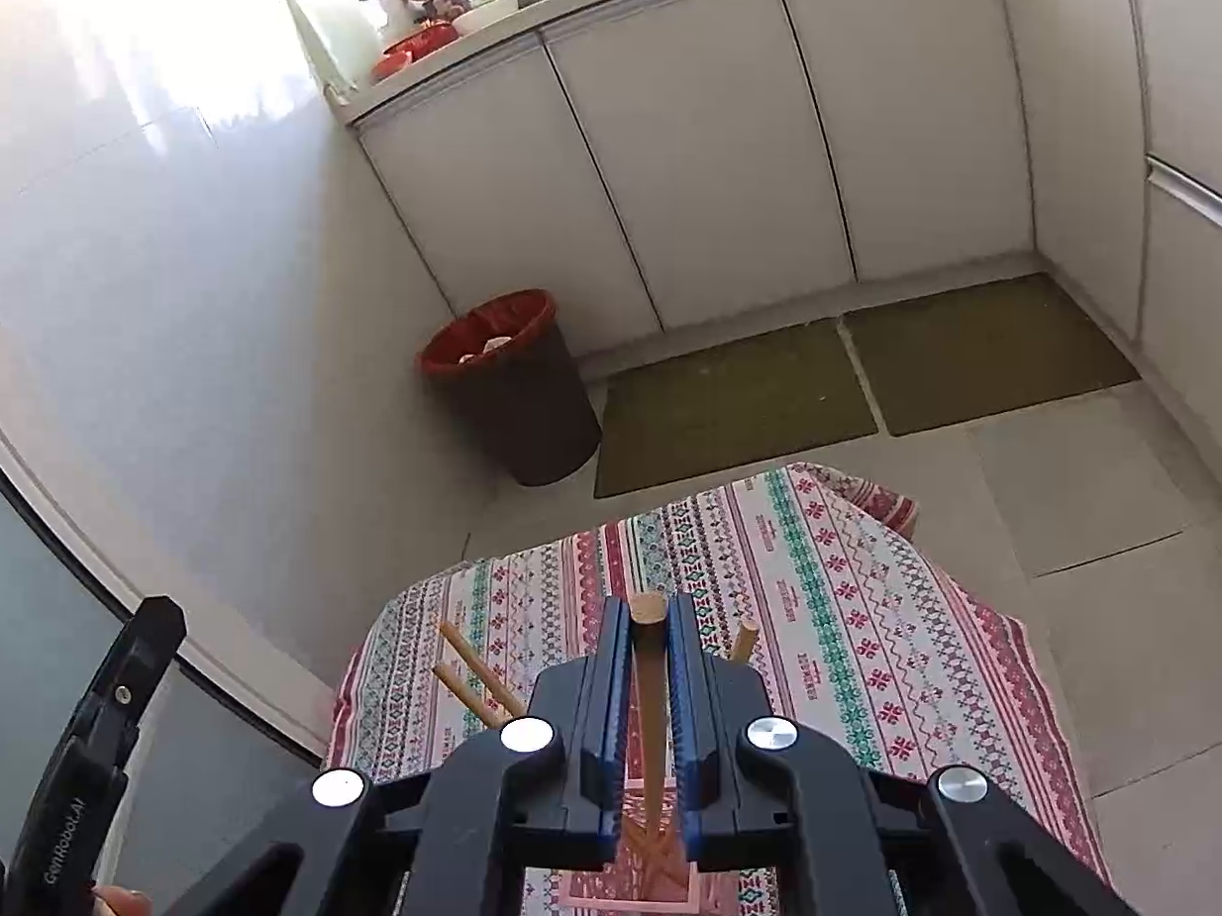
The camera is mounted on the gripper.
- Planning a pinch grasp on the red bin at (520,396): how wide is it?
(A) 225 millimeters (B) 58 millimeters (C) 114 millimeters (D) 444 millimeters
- (A) 225 millimeters
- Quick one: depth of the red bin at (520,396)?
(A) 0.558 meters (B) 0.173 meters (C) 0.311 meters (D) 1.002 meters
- (D) 1.002 meters
